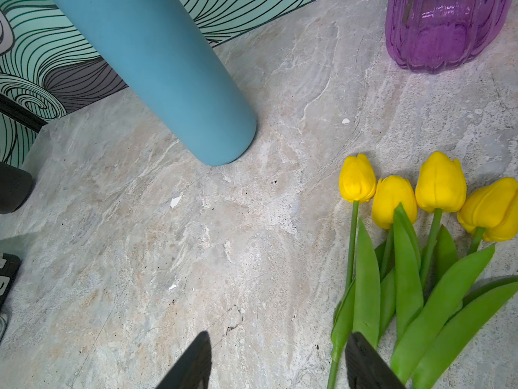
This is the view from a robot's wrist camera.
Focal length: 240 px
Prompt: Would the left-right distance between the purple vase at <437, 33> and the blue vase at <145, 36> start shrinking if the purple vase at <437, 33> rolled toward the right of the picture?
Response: No

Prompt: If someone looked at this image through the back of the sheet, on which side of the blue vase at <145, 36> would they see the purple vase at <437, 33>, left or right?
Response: Left

